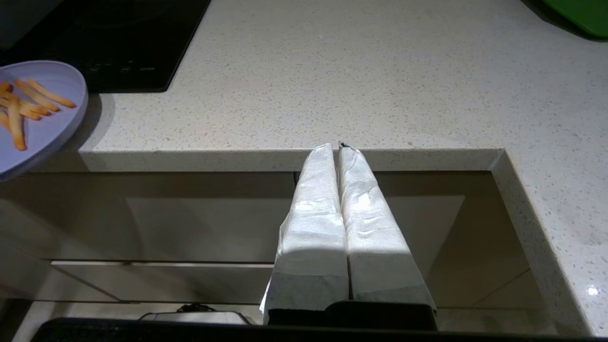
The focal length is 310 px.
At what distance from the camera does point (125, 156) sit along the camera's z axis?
20.5cm

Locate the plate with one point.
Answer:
[54,132]
